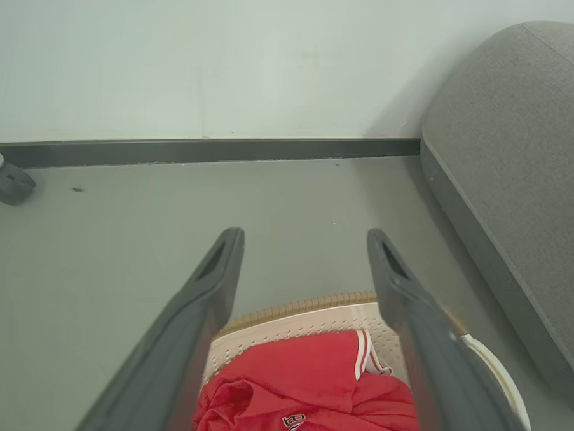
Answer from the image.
Operator: Farther one, the spot at pixel column 250, row 98 or the spot at pixel column 510, row 233?
Robot: The spot at pixel column 250, row 98.
Operator: Work out how far the spot at pixel column 388, row 215 is from the spot at pixel column 510, row 233. (in centimeters)
Robot: 21.0 centimeters.
Operator: Estimate the camera's range to the spot at pixel column 272, row 338. (in centimeters)
Robot: 31.8 centimeters.
Operator: Guess how far the spot at pixel column 182, row 69 is from the lens. (in centimeters)
Robot: 43.1 centimeters.
Operator: I need the actual distance from the spot at pixel column 131, row 49 to the spot at pixel column 379, row 354, not the on-screen one. (in centimeters)
Robot: 48.7 centimeters.
Operator: How far is the spot at pixel column 379, row 354 from where the picture was taken, in centimeters?
Robot: 36.1 centimeters.
Operator: In terms of distance to the camera, which is greater: the spot at pixel column 131, row 49 or the spot at pixel column 388, row 215?
Robot: The spot at pixel column 388, row 215.
